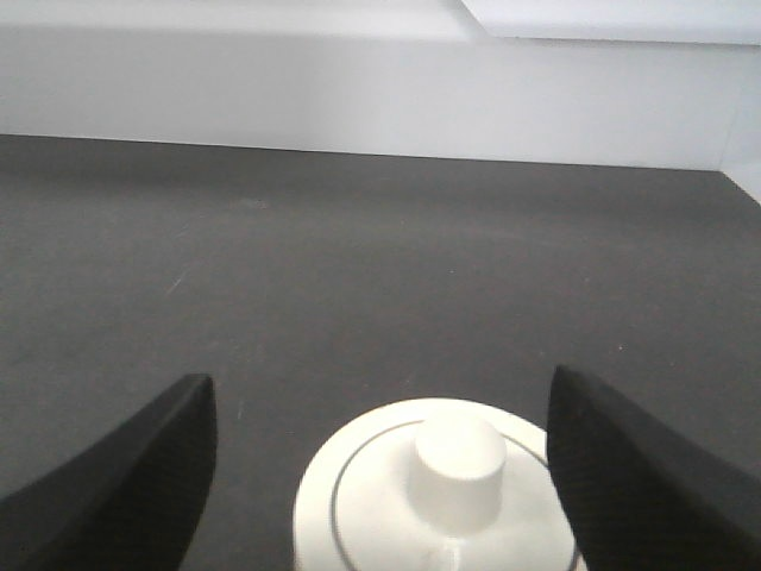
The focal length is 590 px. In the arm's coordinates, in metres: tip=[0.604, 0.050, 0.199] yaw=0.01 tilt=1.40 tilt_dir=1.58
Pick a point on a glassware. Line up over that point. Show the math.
Glassware: pixel (440, 501)
Spot straight below the gripper: (372, 541)
Gap right in the picture ≈ 0.015 m
Gap up in the picture ≈ 0.004 m
Picture right, in the arm's axes = (cos(yaw), sin(yaw)) = (cos(0.01), sin(0.01)) = (1.000, 0.010)
Picture up, in the arm's axes = (-sin(yaw), cos(yaw)) = (-0.010, 1.000)
Move = gap right * picture right + gap up * picture up = 0.015 * (1.000, 0.010) + 0.004 * (-0.010, 1.000) = (0.015, 0.004) m
New position = tip + move = (0.604, 0.050) + (0.015, 0.004) = (0.619, 0.054) m
Length of the move = sqrt(0.015^2 + 0.004^2) = 0.016 m
Already lined up (within 0.02 m)? 0.016 < 0.02, so yes
